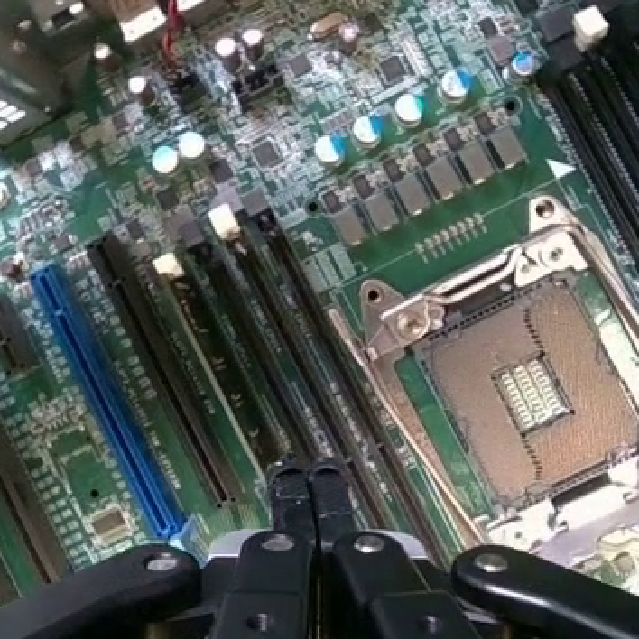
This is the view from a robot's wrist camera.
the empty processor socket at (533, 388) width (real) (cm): 4.9
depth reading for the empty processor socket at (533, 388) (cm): 21.1
